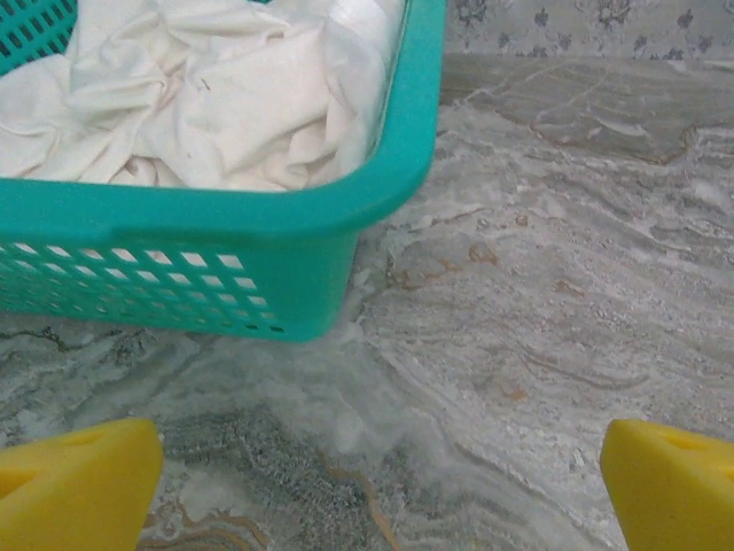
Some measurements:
- camera to point (328, 133) distance pls
- 21.5 cm
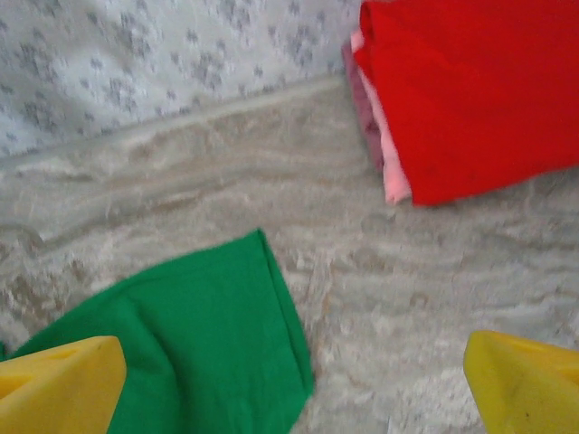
- camera to point (254, 387) distance pls
- 27.6 cm
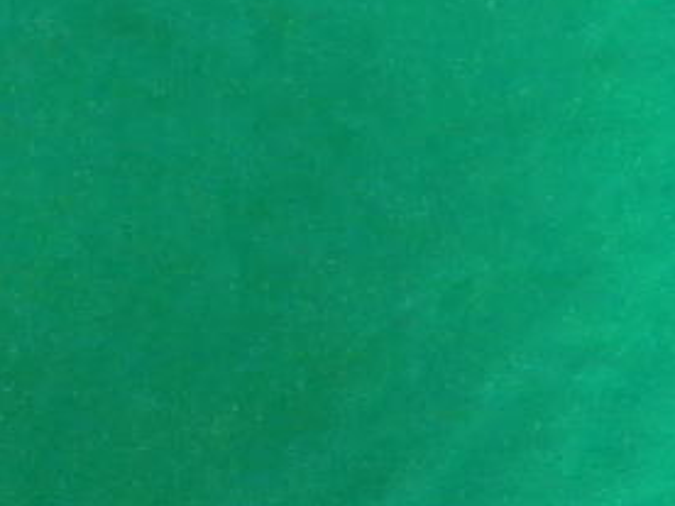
- camera to point (236, 343) distance pls
- 12.9 cm
